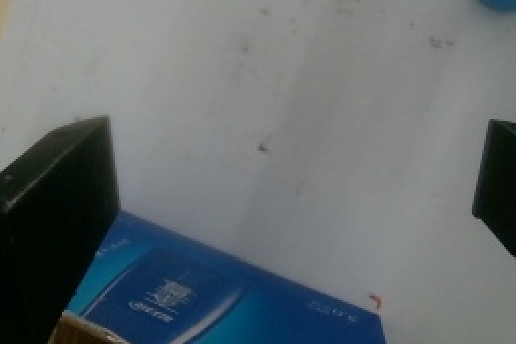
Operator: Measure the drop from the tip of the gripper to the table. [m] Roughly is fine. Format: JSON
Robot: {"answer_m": 0.21}
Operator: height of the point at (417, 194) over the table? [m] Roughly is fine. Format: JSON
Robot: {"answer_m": 0.00}
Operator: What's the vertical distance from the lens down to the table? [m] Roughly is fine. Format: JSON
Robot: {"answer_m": 0.32}
